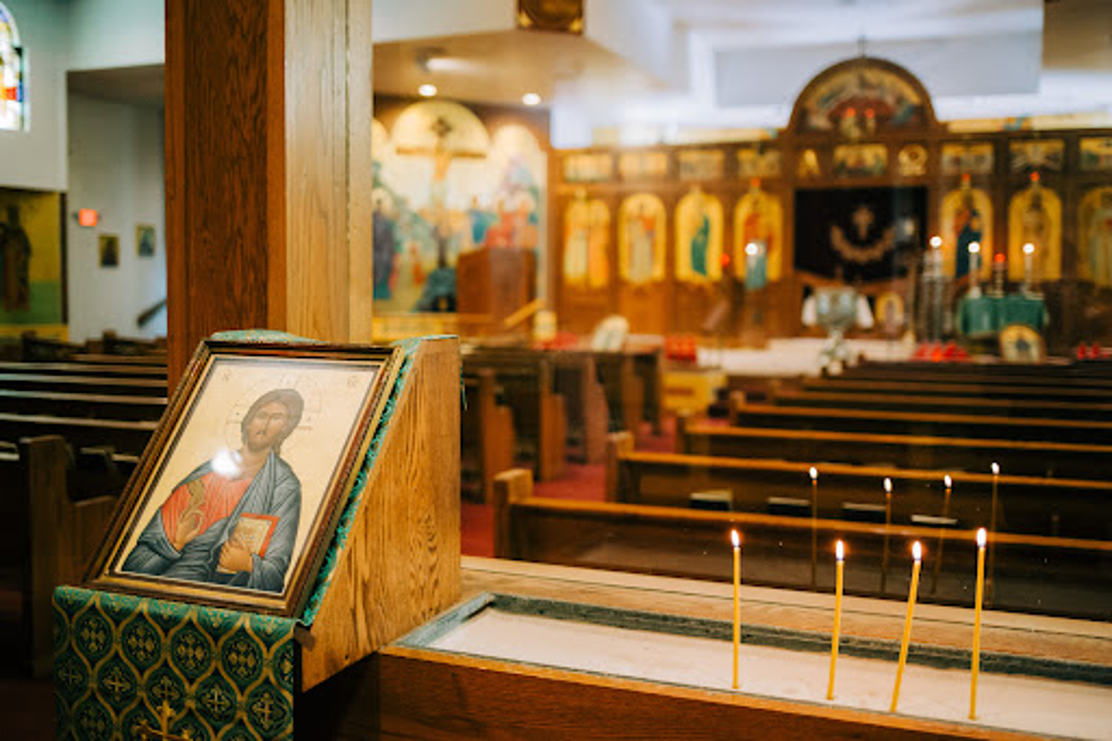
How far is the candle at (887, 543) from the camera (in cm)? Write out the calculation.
Edges: (888, 477), (883, 595)
Actual size ≈ 33.8 cm
Size in the image = √((888 − 883)² + (595 − 477)²) = 118 px
Focal length ≈ 1000 px
Depth = focal length × actual size / size in the image = 1000 × 33.8 / 118 = 286.4 cm
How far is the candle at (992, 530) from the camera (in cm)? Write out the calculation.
Edges: (996, 462), (989, 598)
Actual size ≈ 35.8 cm
Size in the image = √((996 − 989)² + (598 − 462)²) = 136 px
Depth = focal length × actual size / size in the image = 1000 × 35.8 / 136 = 263.2 cm
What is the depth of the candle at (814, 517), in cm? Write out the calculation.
Edges: (814, 465), (813, 588)
Actual size ≈ 33.5 cm
Size in the image = √((814 − 813)² + (588 − 465)²) = 123 px
Depth = focal length × actual size / size in the image = 1000 × 33.5 / 123 = 272.4 cm
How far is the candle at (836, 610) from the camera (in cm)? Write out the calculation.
Edges: (840, 539), (831, 700)
Actual size ≈ 22.5 cm
Size in the image = √((840 − 831)² + (700 − 539)²) = 161 px
Depth = focal length × actual size / size in the image = 1000 × 22.5 / 161 = 139.8 cm
